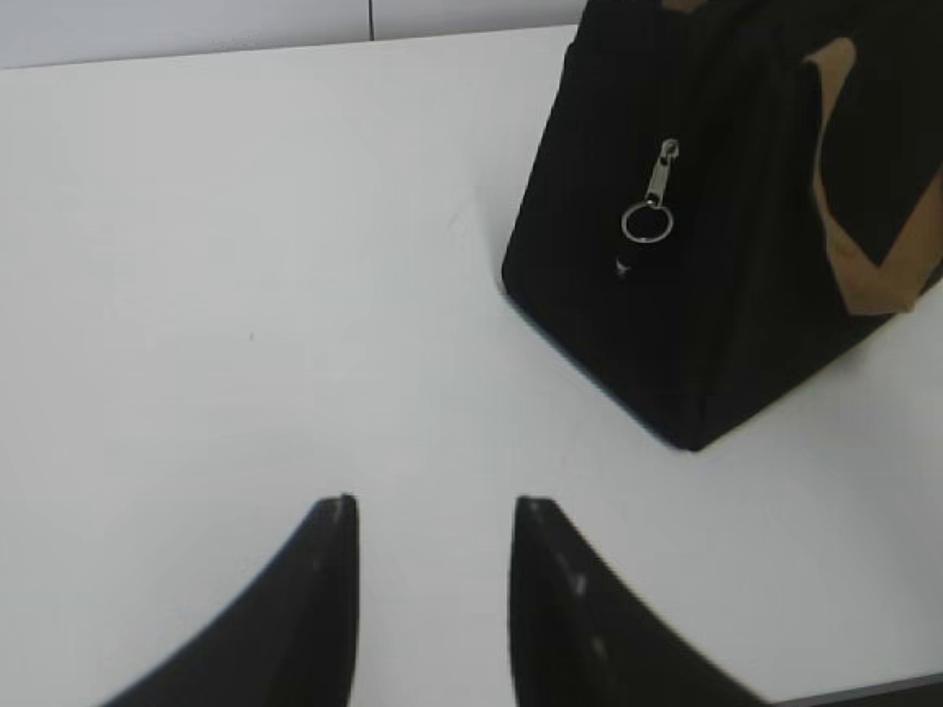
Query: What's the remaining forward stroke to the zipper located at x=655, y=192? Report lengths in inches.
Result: Approx. 11.3 in.
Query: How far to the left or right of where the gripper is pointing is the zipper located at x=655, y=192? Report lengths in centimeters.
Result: Right 10.9 cm.
